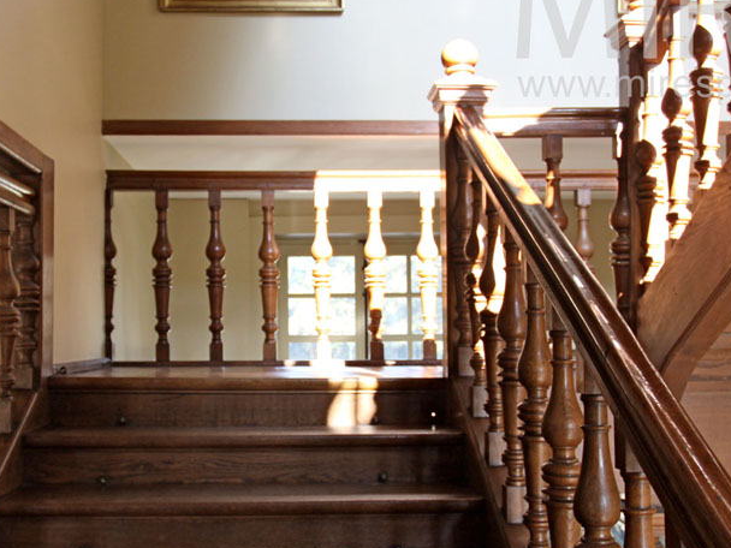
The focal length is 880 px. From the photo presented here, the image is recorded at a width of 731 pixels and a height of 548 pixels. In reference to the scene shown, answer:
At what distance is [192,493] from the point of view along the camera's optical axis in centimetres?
222

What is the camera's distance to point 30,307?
2505 millimetres

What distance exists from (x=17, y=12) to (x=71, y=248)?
84 cm

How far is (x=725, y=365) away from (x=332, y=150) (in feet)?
7.01

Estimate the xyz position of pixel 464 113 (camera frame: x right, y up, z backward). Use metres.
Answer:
(0.27, 0.45, -2.48)

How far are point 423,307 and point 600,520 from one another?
1911 millimetres

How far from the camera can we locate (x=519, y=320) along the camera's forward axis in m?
1.97

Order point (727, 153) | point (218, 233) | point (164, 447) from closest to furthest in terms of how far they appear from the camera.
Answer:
point (727, 153) → point (164, 447) → point (218, 233)

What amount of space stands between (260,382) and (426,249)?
958 millimetres

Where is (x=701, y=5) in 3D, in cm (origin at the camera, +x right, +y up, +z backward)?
(77, 62, -210)

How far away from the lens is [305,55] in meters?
3.87

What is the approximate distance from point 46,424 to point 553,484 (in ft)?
5.18

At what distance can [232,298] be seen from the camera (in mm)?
5720

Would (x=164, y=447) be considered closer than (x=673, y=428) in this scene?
No

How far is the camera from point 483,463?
2190 mm

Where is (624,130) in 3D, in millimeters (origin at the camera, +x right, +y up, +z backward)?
(741, 411, -2586)

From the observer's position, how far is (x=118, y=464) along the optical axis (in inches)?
92.8

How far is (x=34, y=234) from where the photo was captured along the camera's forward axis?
2533 millimetres

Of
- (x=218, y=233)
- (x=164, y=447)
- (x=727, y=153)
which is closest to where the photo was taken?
(x=727, y=153)

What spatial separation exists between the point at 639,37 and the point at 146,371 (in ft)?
6.31

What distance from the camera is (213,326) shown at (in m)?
3.39

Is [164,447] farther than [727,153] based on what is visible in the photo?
Yes
